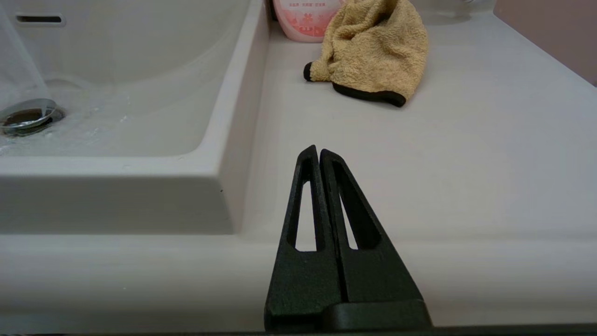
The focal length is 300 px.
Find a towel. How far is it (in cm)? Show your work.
Position in the image: (371, 61)
Opposite edges: (325, 34), (425, 60)
Apparent size = √((425 - 325)² + (60 - 34)²) = 103 px
Real size ≈ 11.8 cm
Distance = focal length × real size / apparent size = 300 × 11.8 / 103 = 34.4 cm
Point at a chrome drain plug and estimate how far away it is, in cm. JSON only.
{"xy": [28, 117], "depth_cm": 37.7}
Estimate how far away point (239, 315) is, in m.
0.173
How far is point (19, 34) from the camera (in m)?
0.410
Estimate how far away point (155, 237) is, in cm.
19.7
